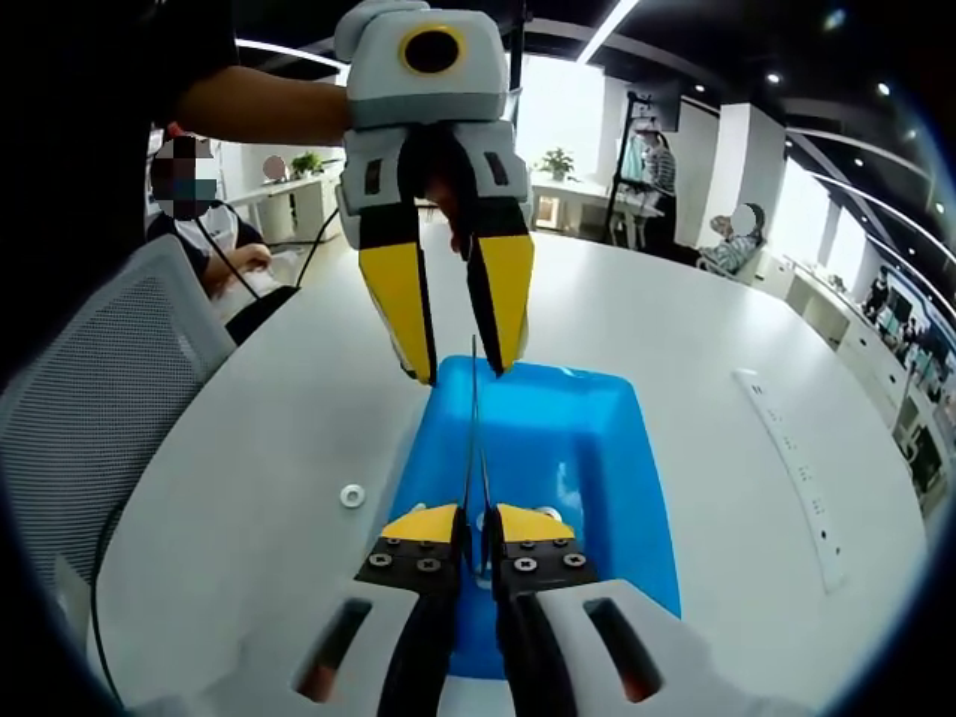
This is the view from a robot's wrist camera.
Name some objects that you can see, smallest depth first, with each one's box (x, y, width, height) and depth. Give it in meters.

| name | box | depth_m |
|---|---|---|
| white ring | [341, 484, 25, 25] | 0.166 |
| blue plastic tray | [390, 356, 291, 324] | 0.206 |
| green potted plant | [541, 148, 33, 33] | 2.473 |
| green potted plant | [291, 151, 32, 27] | 2.584 |

